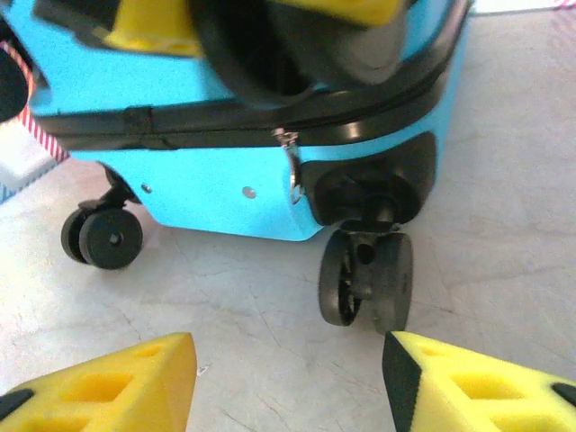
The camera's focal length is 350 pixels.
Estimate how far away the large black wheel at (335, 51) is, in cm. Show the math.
Physical size ≈ 1.7 cm
Endpoints: (333, 88), (337, 18)
Size in the image = √((337 − 333)² + (88 − 18)²) = 70 px
Depth = focal length × physical size ÷ size in the image = 350 × 1.7 ÷ 70 = 8.5 cm
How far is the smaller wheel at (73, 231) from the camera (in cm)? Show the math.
Physical size ≈ 4.2 cm
Endpoints: (72, 259), (74, 211)
Size in the image = √((74 − 72)² + (259 − 211)²) = 48 px
Depth = focal length × physical size ÷ size in the image = 350 × 4.2 ÷ 48 = 30.6 cm
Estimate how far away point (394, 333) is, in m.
0.088
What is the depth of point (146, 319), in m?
0.278
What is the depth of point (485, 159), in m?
0.282
